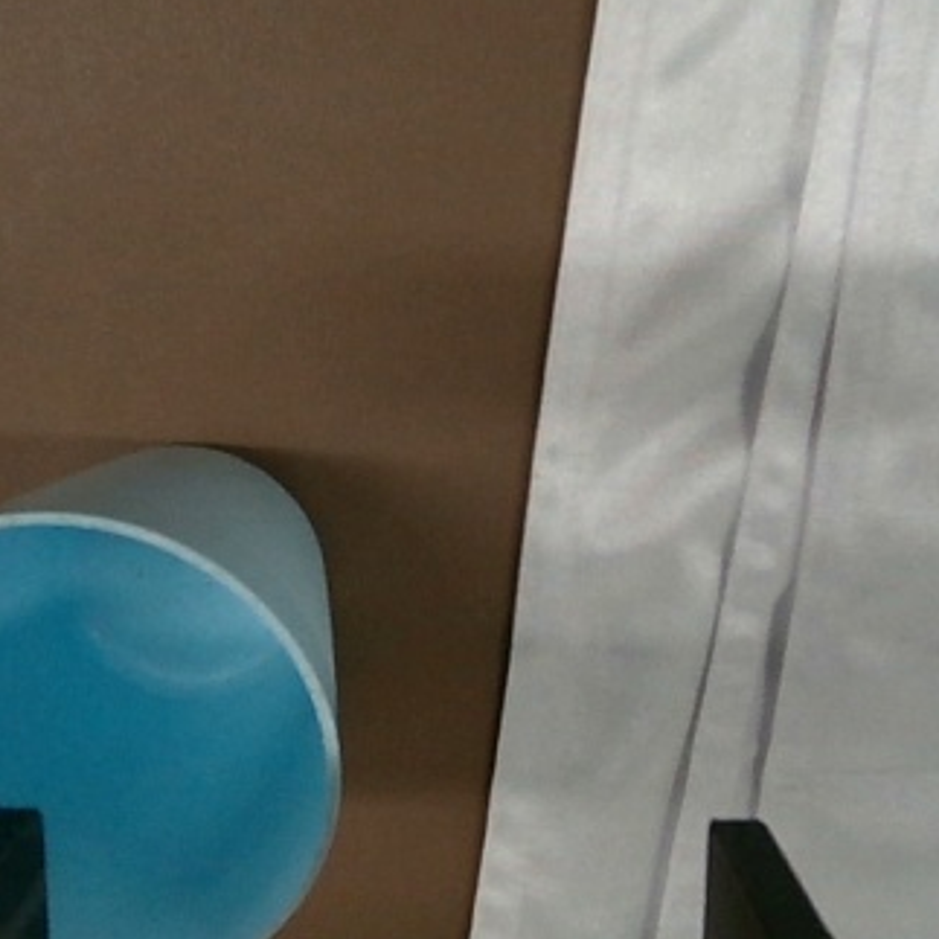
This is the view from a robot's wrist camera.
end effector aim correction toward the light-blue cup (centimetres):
left 6.3 and up 1.1
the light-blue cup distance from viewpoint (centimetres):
23.7
